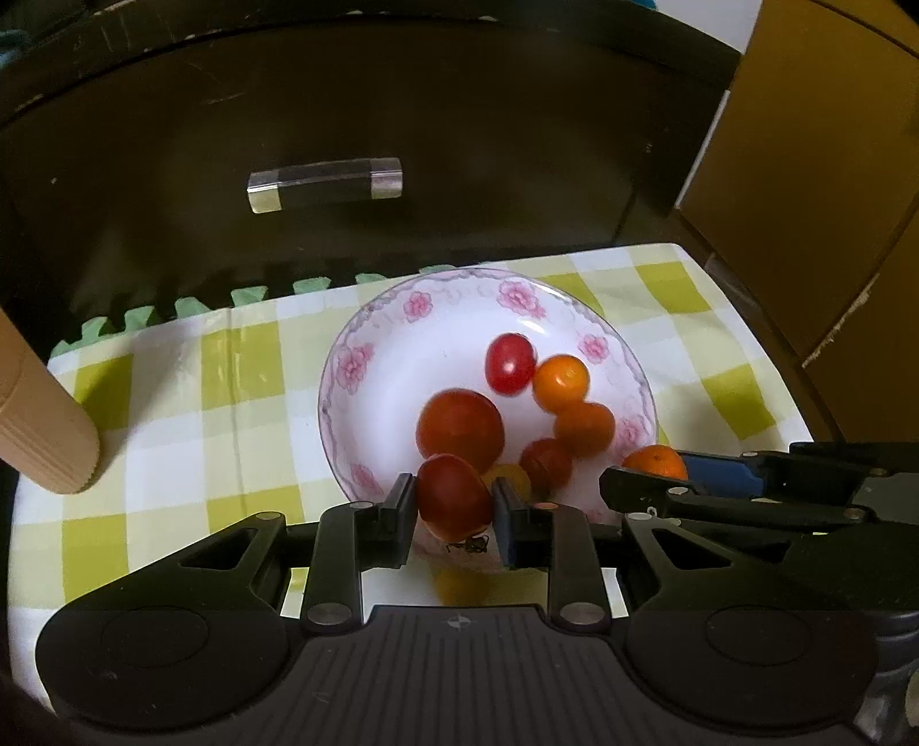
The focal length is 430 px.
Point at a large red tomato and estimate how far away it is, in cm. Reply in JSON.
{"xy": [458, 423], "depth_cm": 20.3}
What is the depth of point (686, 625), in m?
0.05
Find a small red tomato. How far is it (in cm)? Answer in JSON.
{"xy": [512, 356], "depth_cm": 24.1}
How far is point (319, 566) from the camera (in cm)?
7.5
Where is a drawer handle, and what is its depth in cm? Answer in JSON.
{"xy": [355, 179], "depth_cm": 22.1}
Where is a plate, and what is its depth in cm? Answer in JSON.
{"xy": [419, 340], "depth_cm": 26.3}
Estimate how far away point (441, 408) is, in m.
0.21
